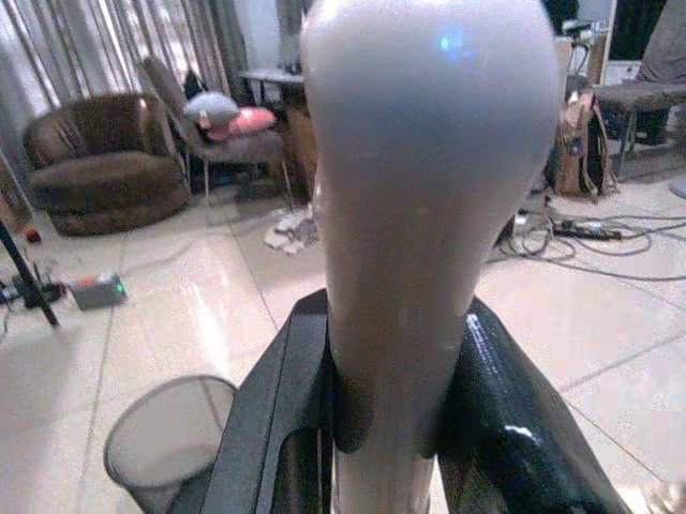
How far do you reckon the spot at [139, 456] is from the spot at [470, 395]? Give it in metres. Reply in plain English.
The direct distance between the spot at [139, 456] and the spot at [470, 395] works out to 0.908 m.

Check the photo: how much farther is the spot at [671, 328] than the spot at [470, 395]? Give it in metres. Reply in plain English.
The front-to-back separation from the spot at [470, 395] back to the spot at [671, 328] is 1.050 m.

depth from camera for the spot at [446, 365]
Give it in metres. Reply in plain English.
The camera depth at the spot at [446, 365] is 0.063 m.

Distance of the spot at [369, 387] from the lens? Give it in metres. Reply in plain English.
The range from the camera to the spot at [369, 387] is 0.064 m.

The spot at [139, 456] — depth? Give it in metres. Reply in plain English.
The camera depth at the spot at [139, 456] is 0.803 m.

Distance of the spot at [671, 334] from the lens? Give it in metres. Reply in plain English.
Measured from the camera, the spot at [671, 334] is 1.095 m away.

From this vantage point, how far off is the spot at [119, 433]? Give it in metres. Reply in plain English.
Along the camera's viewing axis, the spot at [119, 433] is 0.760 m out.

How long would a straight line from the spot at [369, 387] to the spot at [119, 433] be? Give it in metres. Reply in plain English.
The segment joining the spot at [369, 387] and the spot at [119, 433] has a length of 0.852 m.

